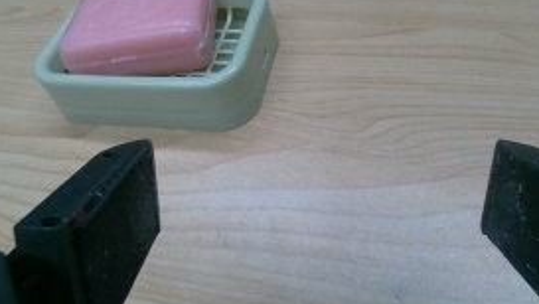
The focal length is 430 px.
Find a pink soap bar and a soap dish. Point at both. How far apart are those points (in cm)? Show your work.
Pink soap bar: pixel (139, 32), depth ≈ 21.4 cm
Soap dish: pixel (206, 99), depth ≈ 20.8 cm
Difference in the image plane ≈ 4.9 cm
Depth difference = 21.4 − 20.8 = 0.6 cm
Total distance = √(difference in the image plane² + depth difference²) = √(4.9² + 0.6²) = 4.9 cm
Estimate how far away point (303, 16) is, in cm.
27.2
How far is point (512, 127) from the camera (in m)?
0.200
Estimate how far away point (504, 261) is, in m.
0.166
